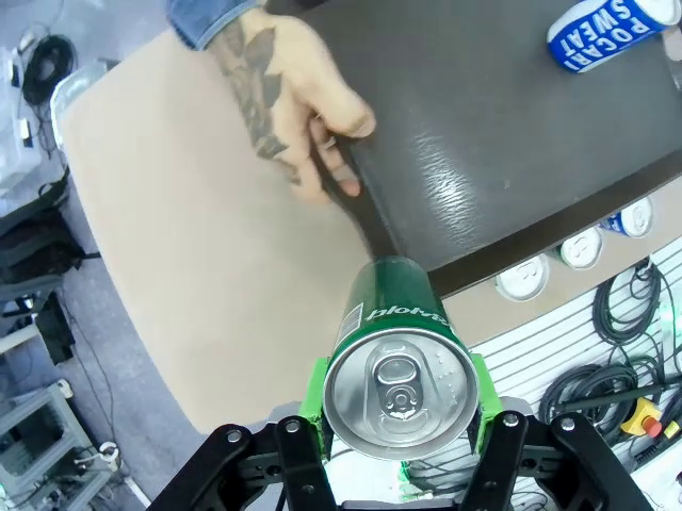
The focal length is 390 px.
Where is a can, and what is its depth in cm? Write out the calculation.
Pixel: (401, 382)
Opposite edges: (323, 399), (453, 331)
Apparent span = √((453 − 323)² + (399 − 331)²) = 147 px
Actual span ≈ 4.4 cm
Depth = focal length × actual span ÷ apparent span = 390 × 4.4 ÷ 147 = 11.7 cm
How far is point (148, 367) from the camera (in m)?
1.60
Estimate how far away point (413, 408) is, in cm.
10.4
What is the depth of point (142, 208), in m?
0.51
